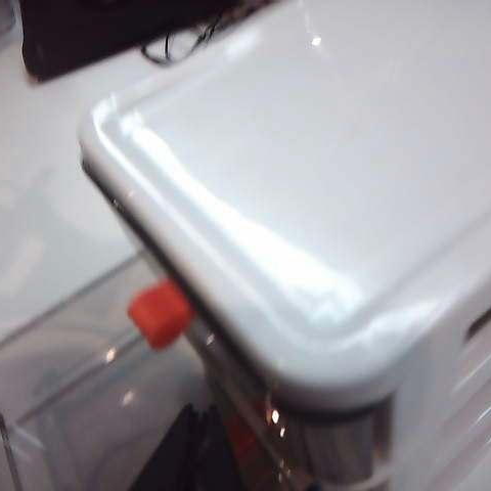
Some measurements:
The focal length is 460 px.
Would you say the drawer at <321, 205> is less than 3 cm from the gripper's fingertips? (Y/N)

N

